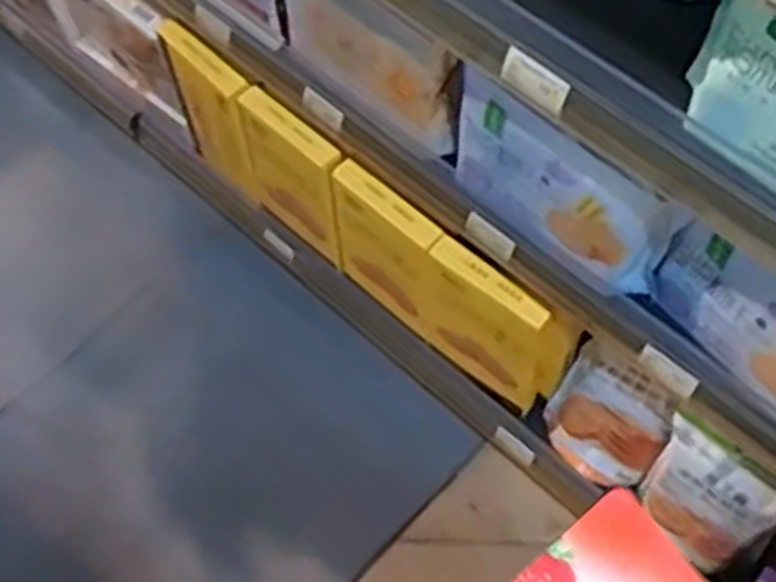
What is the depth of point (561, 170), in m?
1.013
